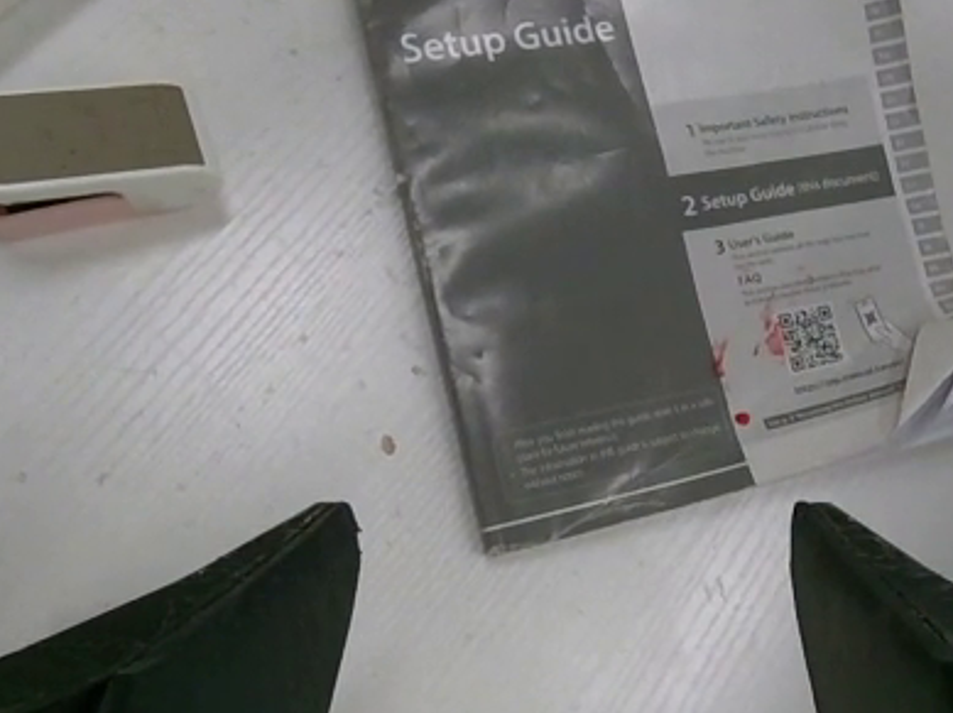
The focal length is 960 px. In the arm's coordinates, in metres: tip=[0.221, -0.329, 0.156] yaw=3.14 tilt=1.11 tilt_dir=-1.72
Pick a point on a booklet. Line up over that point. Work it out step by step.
Booklet: at (633, 23)
Going straight down, the gripper lands at: (451, 566)
Offset right in the picture ≈ 0.056 m
Offset up in the picture ≈ 0.184 m
Picture right, in the arm's axes = (cos(yaw), sin(yaw)) = (cos(3.14), sin(3.14)) = (-1.000, 0.002)
Picture up, in the arm's axes = (-sin(yaw), cos(yaw)) = (-0.002, -1.000)
Move = offset right × picture right + offset up × picture up = 0.056 × (-1.000, 0.002) + 0.184 × (-0.002, -1.000) = (-0.056, -0.184) m
Target = tip + move = (0.221, -0.329) + (-0.056, -0.184) = (0.165, -0.513) m
Distance to move = √((-0.056)² + (-0.184)²) = 0.192 m
Lined up before moving (within 0.02 m)? 0.192 ≥ 0.02, so no
